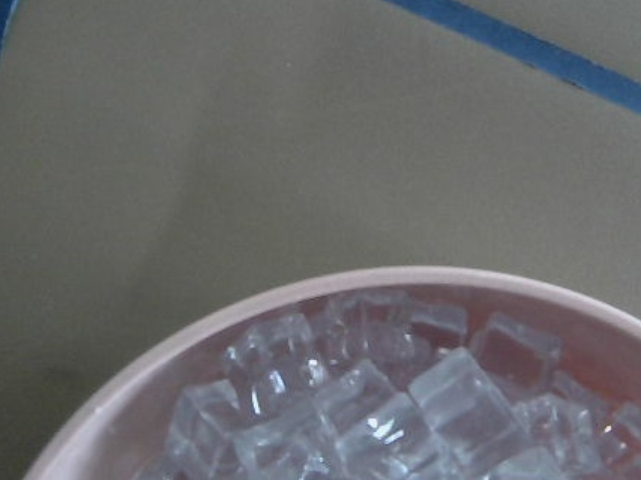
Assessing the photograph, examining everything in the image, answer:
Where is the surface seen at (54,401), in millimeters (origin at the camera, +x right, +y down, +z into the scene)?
(-94, 57, 257)

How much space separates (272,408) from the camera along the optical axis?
0.644 ft

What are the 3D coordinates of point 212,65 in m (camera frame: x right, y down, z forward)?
(-0.038, -0.062, 0.243)

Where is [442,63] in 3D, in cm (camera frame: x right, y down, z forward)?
(4.3, -6.2, 23.9)

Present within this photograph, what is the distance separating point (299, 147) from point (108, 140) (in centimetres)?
6.7

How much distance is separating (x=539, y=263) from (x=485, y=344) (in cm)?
5.4

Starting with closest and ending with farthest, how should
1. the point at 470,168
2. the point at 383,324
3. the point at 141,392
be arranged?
the point at 141,392
the point at 383,324
the point at 470,168

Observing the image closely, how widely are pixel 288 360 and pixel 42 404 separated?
11.1 centimetres

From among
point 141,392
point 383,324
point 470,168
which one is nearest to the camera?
point 141,392

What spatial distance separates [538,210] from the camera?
0.24m

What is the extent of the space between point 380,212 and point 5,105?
0.14 m

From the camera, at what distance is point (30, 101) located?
247 millimetres

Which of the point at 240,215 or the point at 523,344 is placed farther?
the point at 240,215

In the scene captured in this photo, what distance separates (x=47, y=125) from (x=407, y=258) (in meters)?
0.14

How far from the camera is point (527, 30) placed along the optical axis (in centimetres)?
23.7

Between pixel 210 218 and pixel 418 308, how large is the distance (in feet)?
0.28

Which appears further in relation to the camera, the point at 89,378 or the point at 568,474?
the point at 89,378

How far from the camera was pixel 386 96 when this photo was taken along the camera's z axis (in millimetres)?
241

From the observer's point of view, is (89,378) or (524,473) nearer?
(524,473)

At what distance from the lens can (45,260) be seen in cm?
25.2

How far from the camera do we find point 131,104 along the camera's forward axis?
0.24 metres

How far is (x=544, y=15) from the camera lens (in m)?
0.24

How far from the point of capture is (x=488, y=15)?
237 mm
